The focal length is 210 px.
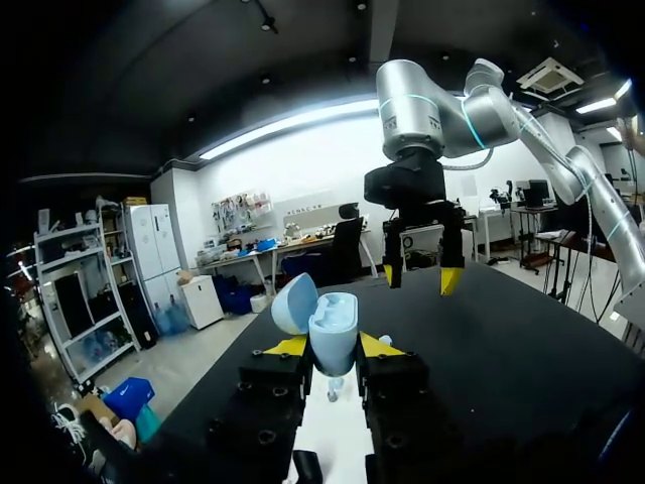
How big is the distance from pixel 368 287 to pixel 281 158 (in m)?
3.033

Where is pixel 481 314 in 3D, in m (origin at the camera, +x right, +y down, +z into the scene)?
(0.272, 0.114, 0.324)

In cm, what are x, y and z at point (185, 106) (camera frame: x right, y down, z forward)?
(-238.0, -232.1, 207.7)

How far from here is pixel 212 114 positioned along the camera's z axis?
2.443m

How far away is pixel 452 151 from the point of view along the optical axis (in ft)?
0.997

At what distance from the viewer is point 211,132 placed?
254.8cm

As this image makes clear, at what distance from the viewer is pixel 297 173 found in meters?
3.020

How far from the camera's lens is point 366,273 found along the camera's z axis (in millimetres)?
3160

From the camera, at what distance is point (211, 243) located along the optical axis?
316.6 cm

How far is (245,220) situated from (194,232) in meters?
1.006

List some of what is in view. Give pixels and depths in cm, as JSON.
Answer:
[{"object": "open earbud case", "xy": [332, 327], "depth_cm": 9.8}]

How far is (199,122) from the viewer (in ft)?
8.140

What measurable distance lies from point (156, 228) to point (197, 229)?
2.739 ft

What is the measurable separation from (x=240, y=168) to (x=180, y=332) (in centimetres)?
269.6

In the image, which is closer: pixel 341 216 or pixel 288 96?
pixel 341 216

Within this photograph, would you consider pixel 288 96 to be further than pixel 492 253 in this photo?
No

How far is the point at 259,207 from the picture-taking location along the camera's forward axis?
3103mm

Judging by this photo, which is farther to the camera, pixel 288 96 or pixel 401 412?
pixel 288 96
